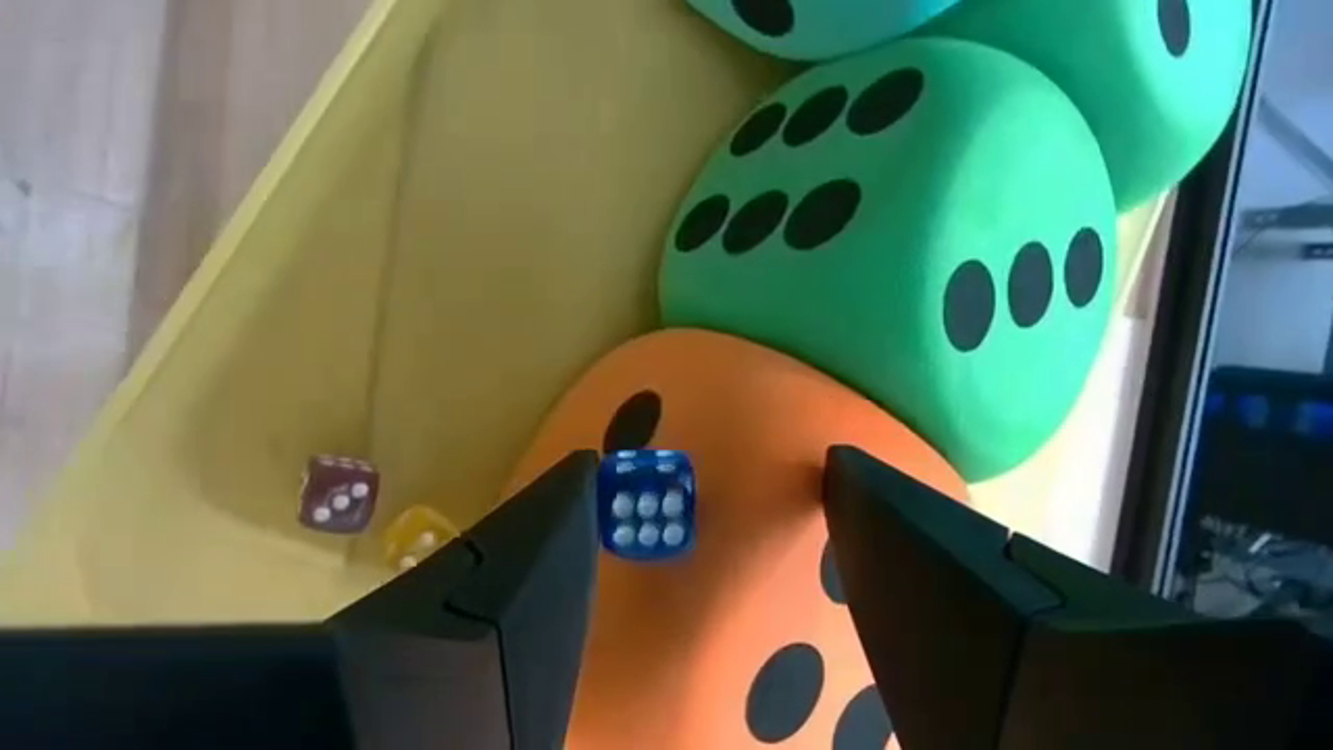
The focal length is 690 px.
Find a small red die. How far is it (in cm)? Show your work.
Location: (332, 494)
Edge pixels: (334, 531), (344, 457)
Span in the image = sqrt((344 - 334)^2 + (531 - 457)^2) = 75 px
Physical span ≈ 1.6 cm
Depth = focal length * physical span / span in the image = 690 * 1.6 / 75 = 14.7 cm
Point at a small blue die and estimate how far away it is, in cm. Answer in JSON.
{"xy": [648, 503], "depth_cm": 10.1}
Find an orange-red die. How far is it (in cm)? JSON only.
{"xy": [688, 623], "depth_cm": 10.7}
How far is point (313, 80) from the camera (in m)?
0.14
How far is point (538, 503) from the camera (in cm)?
8.5
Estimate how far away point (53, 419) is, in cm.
12.4
